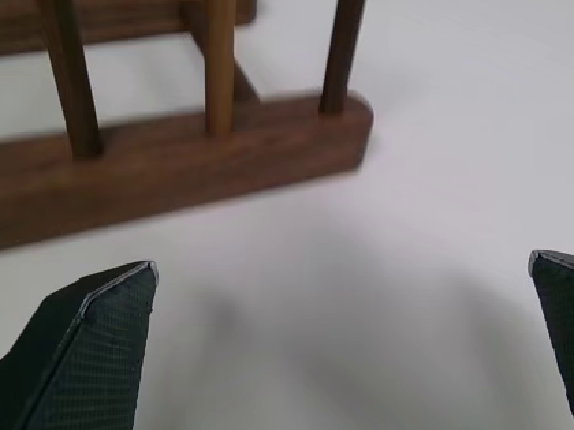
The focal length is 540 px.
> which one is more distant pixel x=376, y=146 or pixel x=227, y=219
pixel x=376, y=146
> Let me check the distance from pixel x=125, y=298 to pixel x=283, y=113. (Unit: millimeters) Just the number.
99
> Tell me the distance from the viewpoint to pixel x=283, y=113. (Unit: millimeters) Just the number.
171
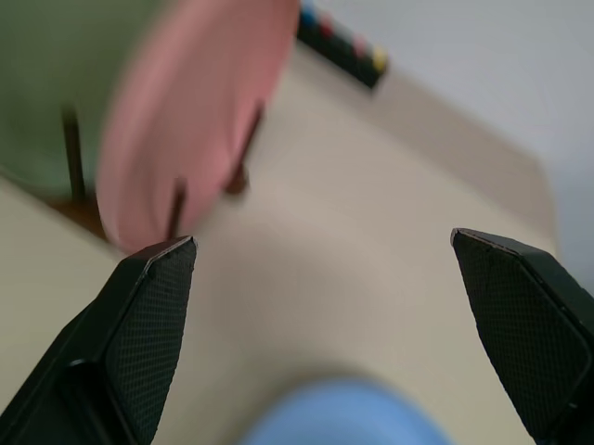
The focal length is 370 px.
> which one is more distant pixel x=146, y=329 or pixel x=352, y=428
pixel x=352, y=428
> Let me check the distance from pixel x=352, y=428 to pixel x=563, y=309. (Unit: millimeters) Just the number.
219
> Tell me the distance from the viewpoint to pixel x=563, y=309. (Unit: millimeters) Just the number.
62
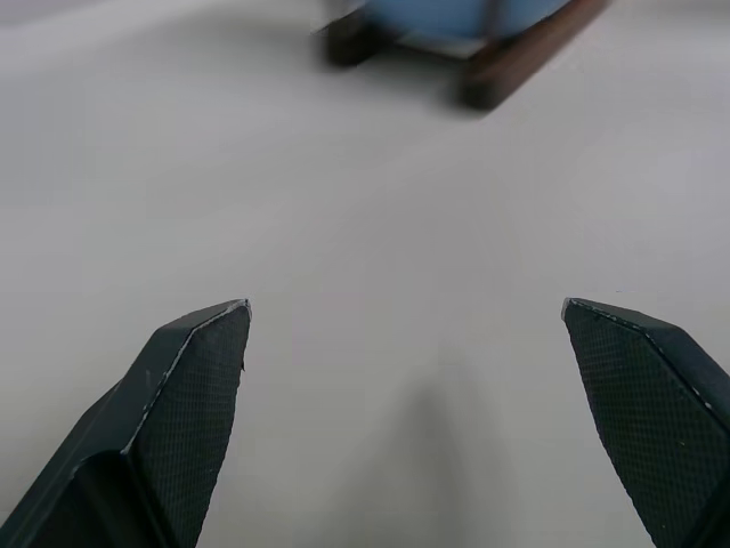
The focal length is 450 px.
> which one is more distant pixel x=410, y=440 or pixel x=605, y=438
pixel x=410, y=440
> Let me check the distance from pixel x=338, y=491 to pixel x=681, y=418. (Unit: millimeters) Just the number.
75
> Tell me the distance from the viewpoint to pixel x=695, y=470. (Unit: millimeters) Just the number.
63
